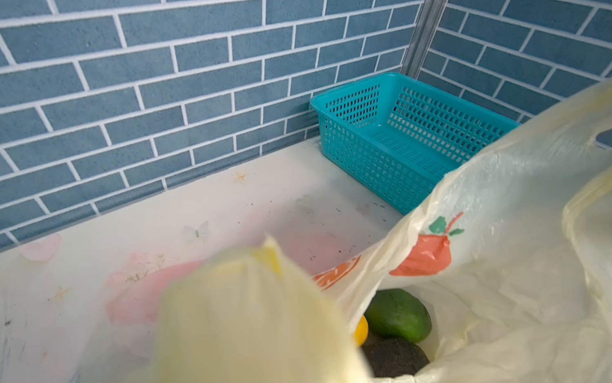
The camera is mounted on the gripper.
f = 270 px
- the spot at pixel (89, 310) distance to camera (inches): 12.2
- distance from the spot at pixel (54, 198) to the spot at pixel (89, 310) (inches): 7.3
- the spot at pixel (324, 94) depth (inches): 22.4
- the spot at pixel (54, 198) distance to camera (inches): 14.7
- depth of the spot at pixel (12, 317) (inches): 11.4
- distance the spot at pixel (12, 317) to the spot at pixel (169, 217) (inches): 9.2
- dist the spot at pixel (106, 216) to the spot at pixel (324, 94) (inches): 17.8
